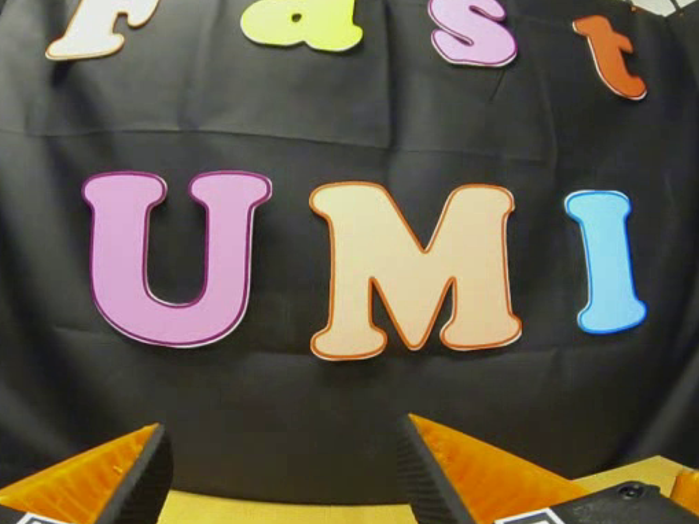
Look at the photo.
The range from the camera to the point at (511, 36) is 786mm.
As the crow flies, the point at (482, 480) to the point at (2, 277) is 768mm.
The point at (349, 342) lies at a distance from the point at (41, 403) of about 532mm.
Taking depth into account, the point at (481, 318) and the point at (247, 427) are 411mm apart.
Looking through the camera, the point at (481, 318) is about 673mm away.
